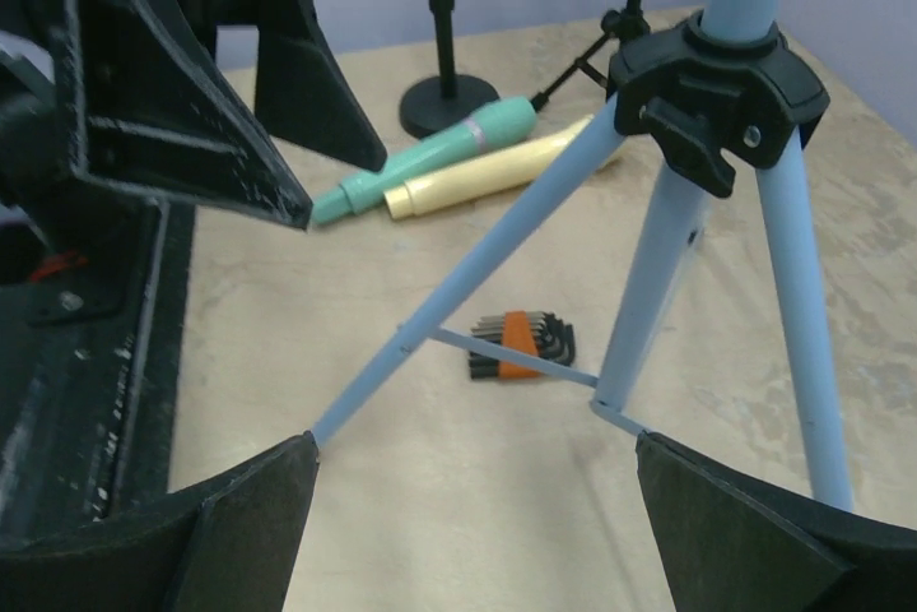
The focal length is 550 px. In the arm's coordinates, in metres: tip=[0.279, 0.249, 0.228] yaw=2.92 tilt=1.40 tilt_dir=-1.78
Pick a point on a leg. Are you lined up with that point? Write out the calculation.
Leg: pixel (783, 185)
Spot straight below the gripper: (484, 607)
Offset right in the picture ≈ 0.094 m
Offset up in the picture ≈ 0.069 m
Picture right, in the arm's axes = (cos(yaw), sin(yaw)) = (cos(2.92), sin(2.92)) = (-0.976, 0.220)
Picture up, in the arm's axes = (-sin(yaw), cos(yaw)) = (-0.220, -0.976)
Move = offset right * picture right + offset up * picture up = 0.094 * (-0.976, 0.220) + 0.069 * (-0.220, -0.976) = (-0.107, -0.047) m
New position = tip + move = (0.279, 0.249) + (-0.107, -0.047) = (0.172, 0.202) m
Distance to move = sqrt((-0.107)^2 + (-0.047)^2) = 0.117 m
Lined up (within 0.02 m)? 0.117 >= 0.02, so no
